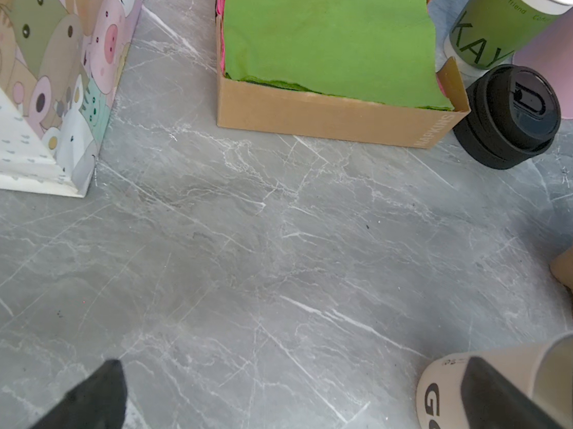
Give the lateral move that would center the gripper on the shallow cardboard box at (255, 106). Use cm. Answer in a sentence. Lining my fingers up with the shallow cardboard box at (255, 106) takes a sideways move of 3.3cm left.
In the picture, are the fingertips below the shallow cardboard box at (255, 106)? Yes.
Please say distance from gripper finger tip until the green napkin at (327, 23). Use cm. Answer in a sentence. Right now, the green napkin is 27.3cm from the gripper tips.
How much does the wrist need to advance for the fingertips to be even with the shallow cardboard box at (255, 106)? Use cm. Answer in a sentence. The approach depth from the fingertips to the shallow cardboard box at (255, 106) is about 19.9cm.
